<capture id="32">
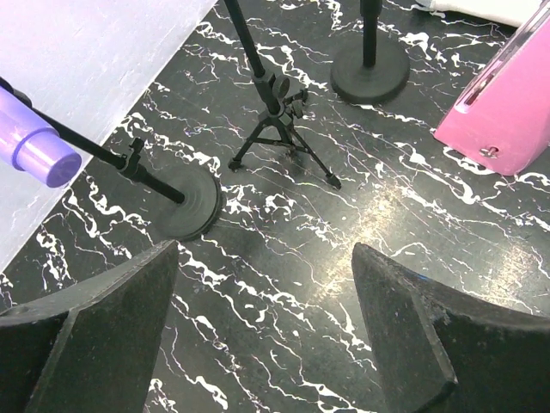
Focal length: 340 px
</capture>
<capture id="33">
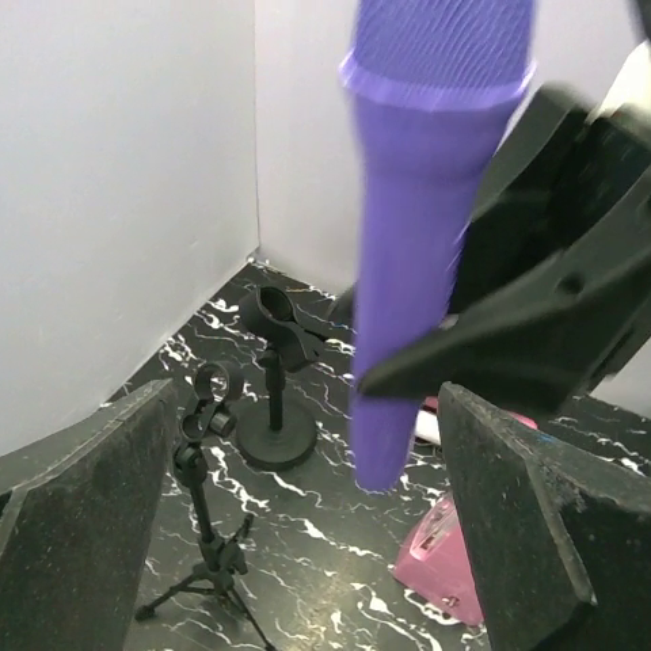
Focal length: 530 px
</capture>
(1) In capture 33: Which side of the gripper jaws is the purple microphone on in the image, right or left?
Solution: right
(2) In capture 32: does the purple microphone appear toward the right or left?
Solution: left
